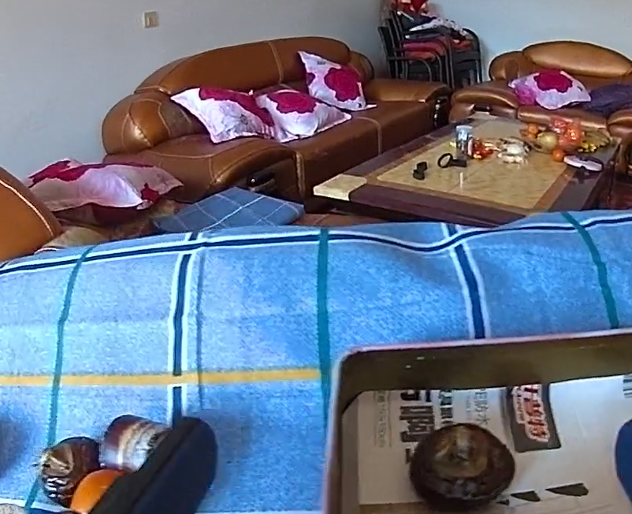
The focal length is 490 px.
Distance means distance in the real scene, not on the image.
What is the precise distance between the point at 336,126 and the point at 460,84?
1.625m

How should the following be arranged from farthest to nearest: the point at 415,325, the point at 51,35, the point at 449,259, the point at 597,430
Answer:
the point at 51,35
the point at 449,259
the point at 415,325
the point at 597,430

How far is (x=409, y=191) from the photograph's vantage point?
1.395 meters

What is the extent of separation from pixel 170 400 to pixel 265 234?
0.107 metres

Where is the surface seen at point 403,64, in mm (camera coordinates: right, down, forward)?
(650, -1568, 3647)

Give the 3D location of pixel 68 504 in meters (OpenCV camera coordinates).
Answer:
(-0.123, 0.111, 0.184)

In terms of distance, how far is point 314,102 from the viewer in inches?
97.60

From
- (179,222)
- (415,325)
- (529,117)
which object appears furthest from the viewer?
(529,117)

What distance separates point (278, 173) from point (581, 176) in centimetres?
120.9

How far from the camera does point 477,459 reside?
6.54 inches

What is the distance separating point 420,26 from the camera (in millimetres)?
3482

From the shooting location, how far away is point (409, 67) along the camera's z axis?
3.630m

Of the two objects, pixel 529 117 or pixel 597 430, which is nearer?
pixel 597 430

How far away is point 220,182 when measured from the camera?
181.1cm

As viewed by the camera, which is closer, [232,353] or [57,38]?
[232,353]

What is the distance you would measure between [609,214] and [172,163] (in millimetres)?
1852

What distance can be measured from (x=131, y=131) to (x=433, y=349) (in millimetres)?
2282

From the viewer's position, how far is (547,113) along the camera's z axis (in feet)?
8.822

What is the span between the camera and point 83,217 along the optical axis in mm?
1224

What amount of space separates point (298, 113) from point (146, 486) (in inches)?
95.16

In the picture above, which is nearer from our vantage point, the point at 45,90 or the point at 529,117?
the point at 45,90

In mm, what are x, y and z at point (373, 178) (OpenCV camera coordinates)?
(182, -252, 1531)

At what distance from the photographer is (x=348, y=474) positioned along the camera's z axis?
192mm
